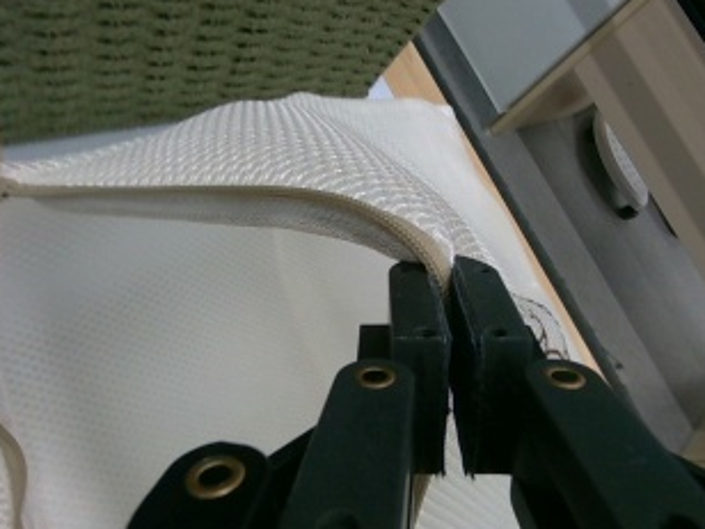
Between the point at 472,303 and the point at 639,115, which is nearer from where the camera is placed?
the point at 472,303

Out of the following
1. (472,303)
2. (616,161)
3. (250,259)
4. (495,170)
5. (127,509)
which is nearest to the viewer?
(472,303)

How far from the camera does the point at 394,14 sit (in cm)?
33.5

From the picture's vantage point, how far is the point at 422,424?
0.262ft

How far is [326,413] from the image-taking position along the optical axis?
0.064 meters

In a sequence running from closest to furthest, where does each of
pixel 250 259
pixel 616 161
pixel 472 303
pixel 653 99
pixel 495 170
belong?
pixel 472 303 → pixel 250 259 → pixel 653 99 → pixel 495 170 → pixel 616 161

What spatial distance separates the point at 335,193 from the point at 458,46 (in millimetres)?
1584

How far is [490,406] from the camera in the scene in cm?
7.6

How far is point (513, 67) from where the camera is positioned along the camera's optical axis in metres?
1.413

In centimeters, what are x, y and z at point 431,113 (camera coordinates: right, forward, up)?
(7.3, 44.8, 13.7)

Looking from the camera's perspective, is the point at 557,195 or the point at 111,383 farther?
the point at 557,195

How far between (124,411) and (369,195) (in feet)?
0.633

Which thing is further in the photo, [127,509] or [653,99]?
[653,99]

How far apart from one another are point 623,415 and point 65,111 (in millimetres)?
302

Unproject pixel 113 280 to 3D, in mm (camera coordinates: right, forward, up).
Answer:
(-124, 270, -8)

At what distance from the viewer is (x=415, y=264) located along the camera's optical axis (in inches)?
4.45

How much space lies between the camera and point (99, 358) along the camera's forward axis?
25.5 centimetres

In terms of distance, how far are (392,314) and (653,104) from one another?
138.5cm

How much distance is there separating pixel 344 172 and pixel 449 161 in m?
0.320

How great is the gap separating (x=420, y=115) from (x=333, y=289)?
19.8cm

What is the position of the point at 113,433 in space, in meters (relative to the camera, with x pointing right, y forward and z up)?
(-0.113, 0.246, -0.081)

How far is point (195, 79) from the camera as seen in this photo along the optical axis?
302 millimetres

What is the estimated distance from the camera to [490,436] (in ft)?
0.253
